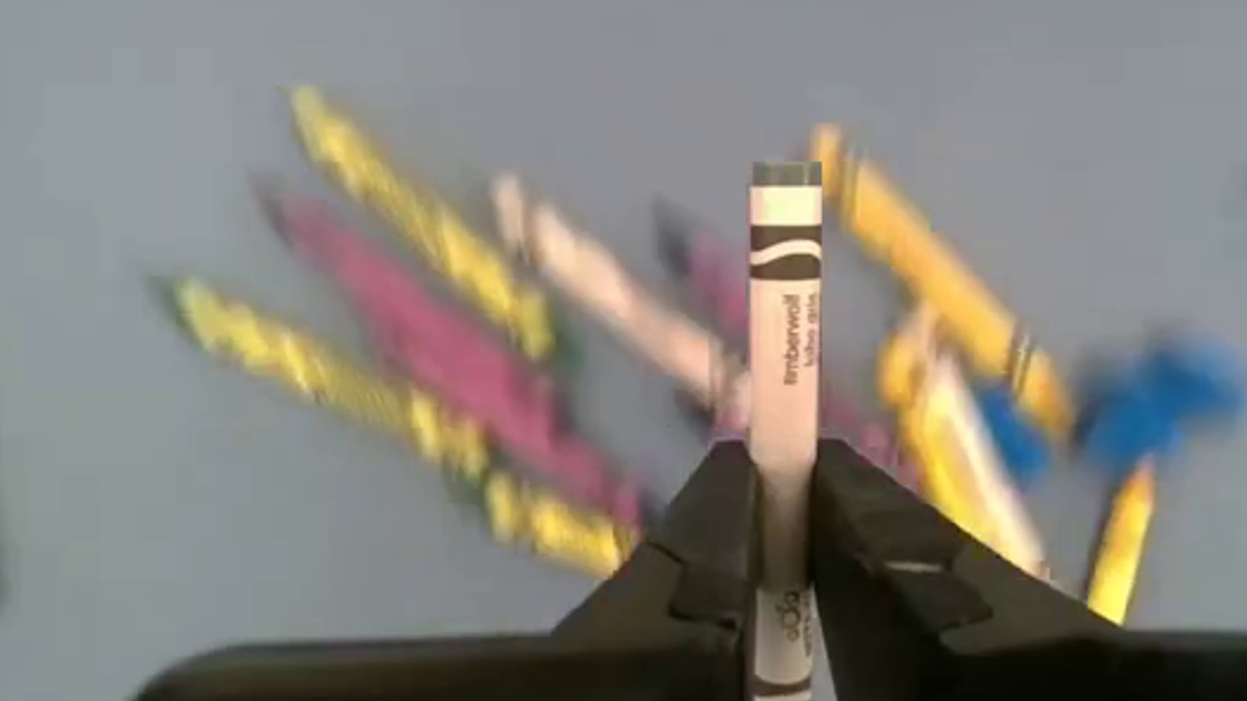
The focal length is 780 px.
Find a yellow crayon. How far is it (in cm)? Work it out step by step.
Pixel: (419, 215)
Opposite edges: (291, 100), (556, 341)
Apparent size = √((556 − 291)² + (341 − 100)²) = 358 px
Real size ≈ 8.9 cm
Depth = focal length × real size / apparent size = 780 × 8.9 / 358 = 19.4 cm
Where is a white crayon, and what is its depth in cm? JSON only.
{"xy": [785, 181], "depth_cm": 9.0}
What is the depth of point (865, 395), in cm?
18.4
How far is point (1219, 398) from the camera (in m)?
0.186
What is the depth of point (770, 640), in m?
0.097
